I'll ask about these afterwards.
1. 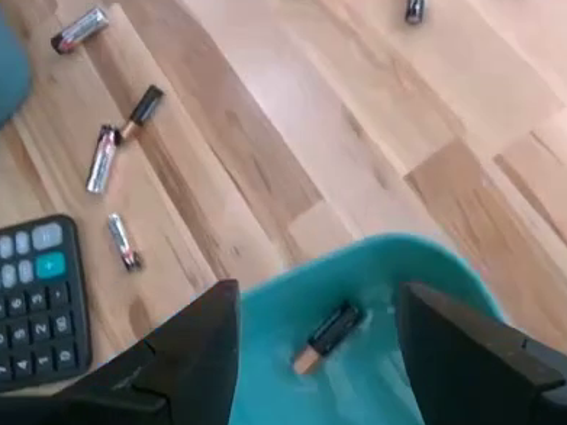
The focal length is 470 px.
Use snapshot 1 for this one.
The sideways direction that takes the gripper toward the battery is left.
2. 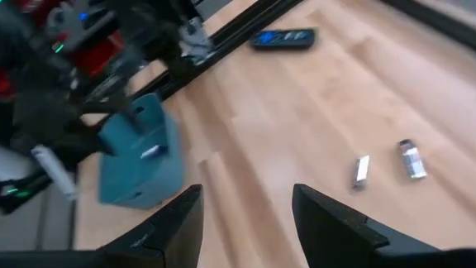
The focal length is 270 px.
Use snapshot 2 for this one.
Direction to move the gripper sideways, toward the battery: right.
